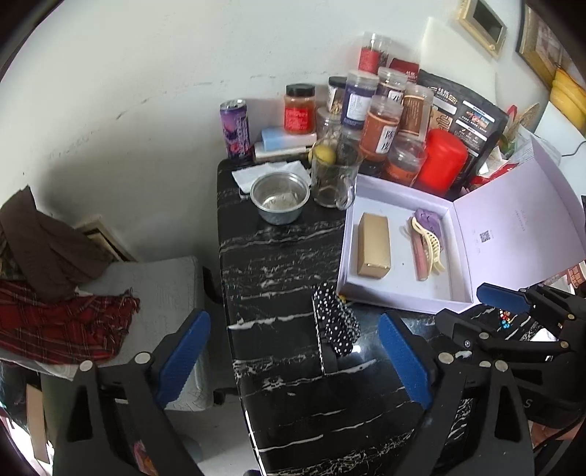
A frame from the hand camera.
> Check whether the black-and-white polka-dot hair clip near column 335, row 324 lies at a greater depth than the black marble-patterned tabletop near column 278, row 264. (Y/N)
N
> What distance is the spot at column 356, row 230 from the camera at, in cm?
38.8 centimetres
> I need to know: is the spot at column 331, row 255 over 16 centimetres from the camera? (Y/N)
Y
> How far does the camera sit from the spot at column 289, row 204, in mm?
413 millimetres
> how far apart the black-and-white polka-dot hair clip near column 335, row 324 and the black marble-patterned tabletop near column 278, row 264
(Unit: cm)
14.1 centimetres
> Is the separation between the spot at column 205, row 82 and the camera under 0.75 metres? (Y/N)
Y
